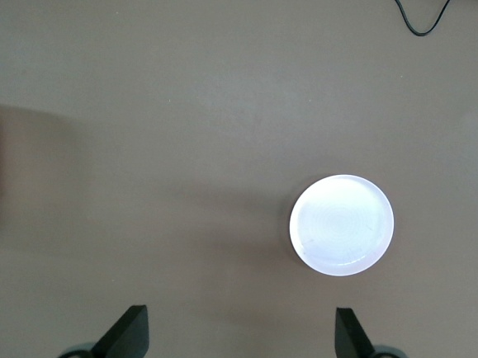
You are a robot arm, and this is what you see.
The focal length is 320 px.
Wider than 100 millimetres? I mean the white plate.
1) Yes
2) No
1
